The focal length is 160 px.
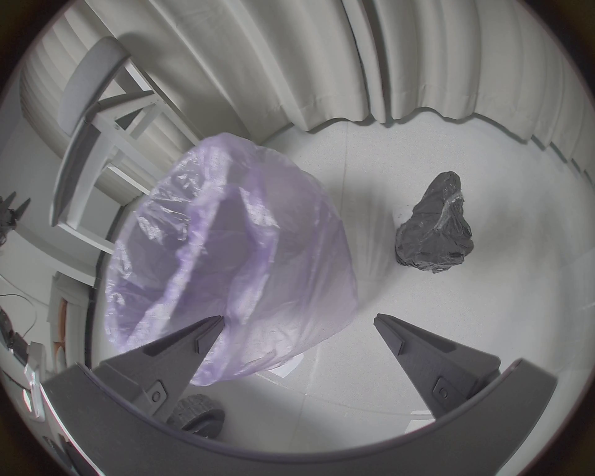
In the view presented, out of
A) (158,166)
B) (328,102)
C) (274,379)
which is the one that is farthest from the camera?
(158,166)

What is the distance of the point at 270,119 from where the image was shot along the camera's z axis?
504 mm

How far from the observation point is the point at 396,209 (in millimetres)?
265

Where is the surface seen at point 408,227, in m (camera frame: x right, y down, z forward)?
(0.133, -0.013, 0.167)

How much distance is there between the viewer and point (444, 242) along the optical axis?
10.6 centimetres

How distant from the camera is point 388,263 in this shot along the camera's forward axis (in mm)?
241

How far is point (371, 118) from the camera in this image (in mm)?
427

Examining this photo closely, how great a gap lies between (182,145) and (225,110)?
276 millimetres

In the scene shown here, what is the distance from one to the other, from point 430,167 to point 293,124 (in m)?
0.467

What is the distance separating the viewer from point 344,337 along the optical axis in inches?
8.73

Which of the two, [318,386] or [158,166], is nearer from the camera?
[318,386]

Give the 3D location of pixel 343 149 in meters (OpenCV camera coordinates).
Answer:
(0.129, -0.246, 0.400)

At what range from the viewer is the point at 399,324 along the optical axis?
0.066m

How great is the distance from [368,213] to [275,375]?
1.120 ft

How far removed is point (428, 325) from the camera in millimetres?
177

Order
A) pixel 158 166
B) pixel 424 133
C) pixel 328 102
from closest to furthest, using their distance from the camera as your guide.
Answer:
1. pixel 424 133
2. pixel 328 102
3. pixel 158 166

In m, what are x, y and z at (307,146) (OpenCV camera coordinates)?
(0.032, -0.287, 0.458)

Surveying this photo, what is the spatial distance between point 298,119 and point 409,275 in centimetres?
52.2

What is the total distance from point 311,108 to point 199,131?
1.540 feet

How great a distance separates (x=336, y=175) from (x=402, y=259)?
249 mm

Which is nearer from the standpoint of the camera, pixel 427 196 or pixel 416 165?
pixel 427 196

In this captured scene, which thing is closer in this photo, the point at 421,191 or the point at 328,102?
the point at 421,191

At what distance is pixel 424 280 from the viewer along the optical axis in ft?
0.674
